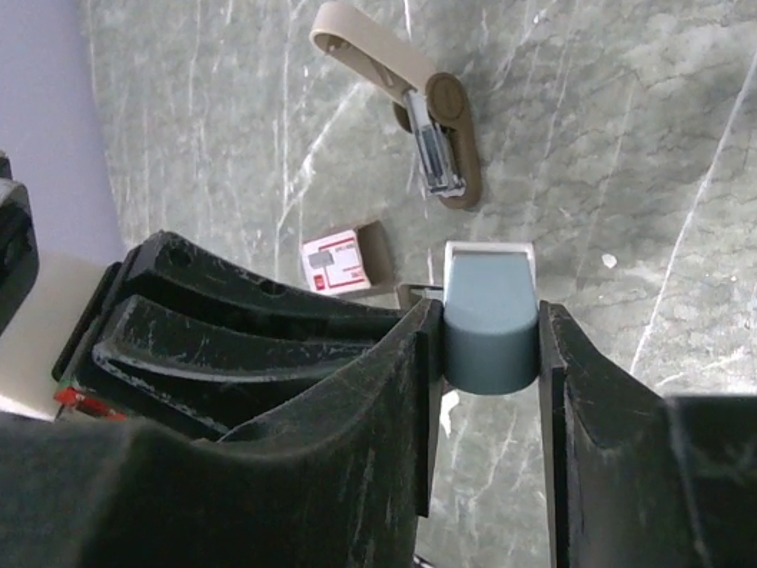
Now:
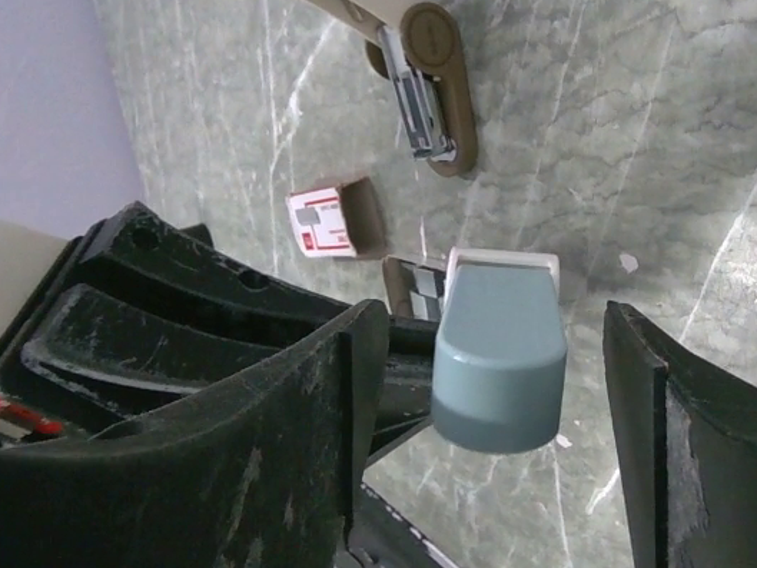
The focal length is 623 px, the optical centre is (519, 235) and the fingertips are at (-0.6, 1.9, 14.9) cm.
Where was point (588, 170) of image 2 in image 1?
[575, 192]
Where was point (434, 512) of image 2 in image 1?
[433, 531]
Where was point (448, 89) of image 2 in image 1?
[459, 138]
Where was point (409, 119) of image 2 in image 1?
[427, 163]
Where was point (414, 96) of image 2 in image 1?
[433, 144]
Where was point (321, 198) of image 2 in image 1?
[336, 240]
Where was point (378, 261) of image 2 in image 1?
[391, 291]
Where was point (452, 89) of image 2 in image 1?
[462, 138]
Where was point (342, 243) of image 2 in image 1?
[356, 278]
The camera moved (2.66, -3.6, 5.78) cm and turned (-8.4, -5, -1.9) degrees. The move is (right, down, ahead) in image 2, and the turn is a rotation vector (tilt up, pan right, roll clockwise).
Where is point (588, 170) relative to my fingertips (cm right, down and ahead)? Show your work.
Match in image 1: (575, 192)
Lens distortion: small
With the camera's turn undone = (575, 192) rotated by (8.4, 5, 1.9) degrees = (635, 100)
Shift in y = 100 - 170 = -70 px
Pixels from centre = 100 - 235 = -135 px
Depth = (focal length * move down - pixels from centre * move ahead) / shift = (623 * (-3.6) - (-135) * 5.78) / (-70) = (-2242.8 - (-780.3)) / (-70) = -1462.5 / (-70) = 20.9 cm
Right of the camera = (x - centre x) * depth / focal length = (588 - 519) * 20.9 / 623 = 2.3 cm
Down from the camera = (y - centre y) * depth / focal length = (170 - 235) * 20.9 / 623 = -2.2 cm
Offset = (right, down, depth) - fingertips = (2.3, -2.2, 20.9) - (-0.6, 1.9, 14.9) = (2.9, -4.1, 6.0) cm
Would closing now pinch that exact spot? no
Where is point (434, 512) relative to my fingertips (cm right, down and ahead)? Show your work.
Match in image 1: (433, 531)
Lens distortion: small
With the camera's turn undone = (433, 531) rotated by (8.4, 5, 1.9) degrees = (483, 422)
Shift in y = 422 - 512 = -90 px
Pixels from centre = 422 - 235 = 187 px
Depth = (focal length * move down - pixels from centre * move ahead) / shift = (623 * (-3.6) - 187 * 5.78) / (-90) = (-2242.8 - 1080.86) / (-90) = -3323.66 / (-90) = 36.9 cm
Right of the camera = (x - centre x) * depth / focal length = (434 - 519) * 36.9 / 623 = -5.0 cm
Down from the camera = (y - centre y) * depth / focal length = (512 - 235) * 36.9 / 623 = 16.4 cm
Offset = (right, down, depth) - fingertips = (-5.0, 16.4, 36.9) - (-0.6, 1.9, 14.9) = (-4.4, 14.5, 22.0) cm
Would closing now pinch that exact spot? no
